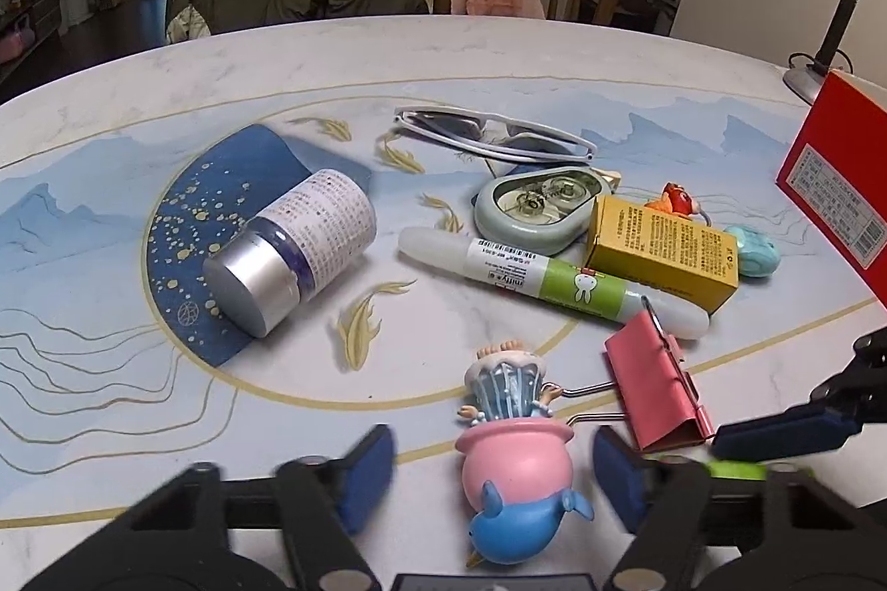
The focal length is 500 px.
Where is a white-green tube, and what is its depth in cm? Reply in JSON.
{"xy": [537, 276], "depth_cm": 21.6}
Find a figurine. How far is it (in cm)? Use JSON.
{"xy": [518, 466], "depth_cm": 13.4}
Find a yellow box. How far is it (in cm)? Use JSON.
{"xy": [674, 255], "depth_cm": 21.7}
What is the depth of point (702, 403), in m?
0.204
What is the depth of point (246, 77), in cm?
34.4
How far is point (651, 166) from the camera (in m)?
0.329
